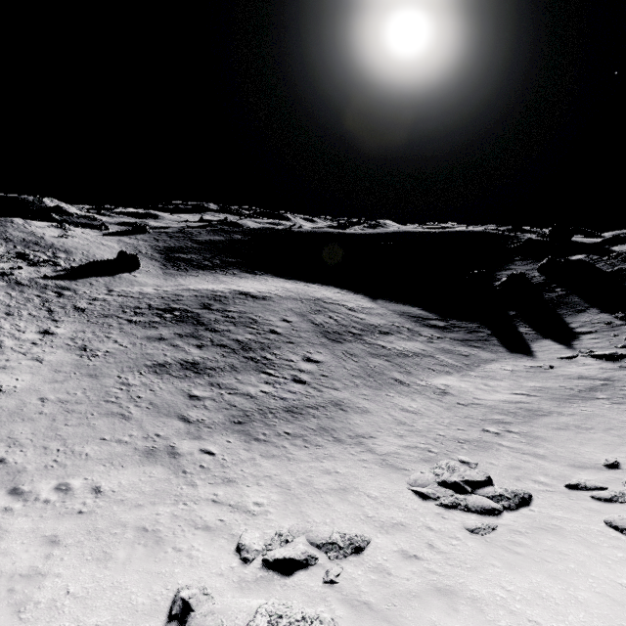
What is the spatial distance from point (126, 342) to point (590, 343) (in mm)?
34473

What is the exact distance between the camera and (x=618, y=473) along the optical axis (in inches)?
429

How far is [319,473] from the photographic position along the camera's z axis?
11.8 metres

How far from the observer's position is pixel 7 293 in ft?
95.6

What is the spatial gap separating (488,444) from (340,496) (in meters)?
7.44

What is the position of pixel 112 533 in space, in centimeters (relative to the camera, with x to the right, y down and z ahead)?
(-540, 596, 845)

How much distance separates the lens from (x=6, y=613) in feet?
20.0

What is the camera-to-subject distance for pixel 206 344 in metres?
23.7

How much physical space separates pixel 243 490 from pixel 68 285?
3674cm

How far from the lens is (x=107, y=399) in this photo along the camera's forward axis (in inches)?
628

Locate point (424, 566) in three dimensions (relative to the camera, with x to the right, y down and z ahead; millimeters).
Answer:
(2741, 6266, 7727)

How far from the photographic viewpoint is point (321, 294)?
40562 millimetres

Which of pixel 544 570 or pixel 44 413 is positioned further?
pixel 44 413

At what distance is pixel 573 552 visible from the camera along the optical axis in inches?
303

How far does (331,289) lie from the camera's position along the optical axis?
45000mm

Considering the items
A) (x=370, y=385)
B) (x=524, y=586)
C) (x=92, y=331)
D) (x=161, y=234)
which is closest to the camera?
(x=524, y=586)

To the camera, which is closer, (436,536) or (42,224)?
(436,536)

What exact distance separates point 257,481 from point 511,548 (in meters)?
7.74

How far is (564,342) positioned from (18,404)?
116 feet

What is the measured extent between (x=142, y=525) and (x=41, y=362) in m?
15.7

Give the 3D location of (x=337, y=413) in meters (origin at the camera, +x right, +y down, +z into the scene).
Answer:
(1.33, 5.34, 16.66)

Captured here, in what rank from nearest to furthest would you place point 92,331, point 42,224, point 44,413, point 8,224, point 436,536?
point 436,536, point 44,413, point 92,331, point 8,224, point 42,224
